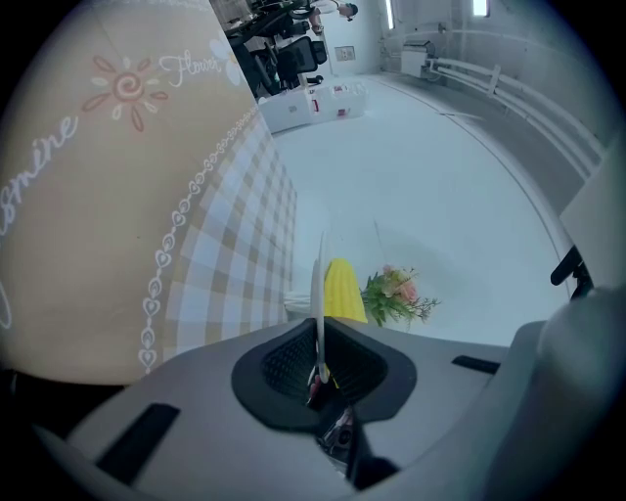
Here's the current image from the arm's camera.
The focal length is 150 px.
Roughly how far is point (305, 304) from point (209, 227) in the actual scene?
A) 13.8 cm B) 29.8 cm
B
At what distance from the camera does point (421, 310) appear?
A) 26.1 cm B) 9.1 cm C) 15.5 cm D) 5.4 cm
A
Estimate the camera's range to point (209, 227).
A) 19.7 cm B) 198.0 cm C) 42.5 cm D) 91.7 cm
A
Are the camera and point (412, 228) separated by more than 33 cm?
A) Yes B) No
A
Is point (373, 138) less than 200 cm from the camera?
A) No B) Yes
B
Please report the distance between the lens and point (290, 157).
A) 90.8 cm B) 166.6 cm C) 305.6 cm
A
